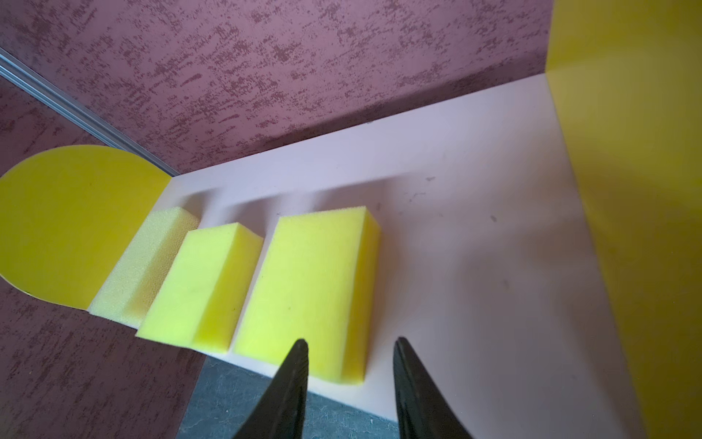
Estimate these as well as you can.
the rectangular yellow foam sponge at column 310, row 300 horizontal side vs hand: left
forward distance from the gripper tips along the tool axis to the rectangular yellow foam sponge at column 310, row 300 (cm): 4
